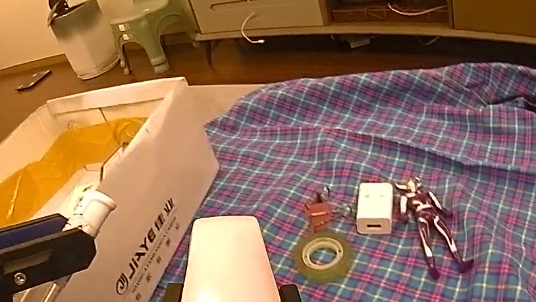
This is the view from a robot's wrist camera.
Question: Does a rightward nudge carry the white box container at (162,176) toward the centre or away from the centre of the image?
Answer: toward the centre

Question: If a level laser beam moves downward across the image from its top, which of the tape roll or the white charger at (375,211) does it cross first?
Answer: the white charger

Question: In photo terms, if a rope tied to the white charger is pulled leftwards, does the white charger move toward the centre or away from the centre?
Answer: toward the centre

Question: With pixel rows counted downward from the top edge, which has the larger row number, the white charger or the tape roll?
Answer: the tape roll

